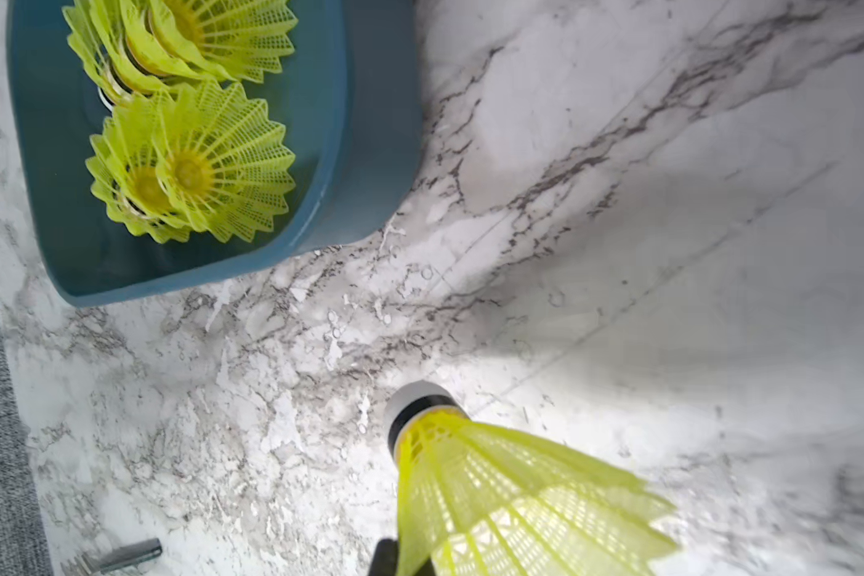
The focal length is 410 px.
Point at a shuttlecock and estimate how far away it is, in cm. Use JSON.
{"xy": [225, 161], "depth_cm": 22.2}
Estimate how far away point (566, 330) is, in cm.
15.0
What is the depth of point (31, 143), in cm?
24.1
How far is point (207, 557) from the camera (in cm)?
31.8
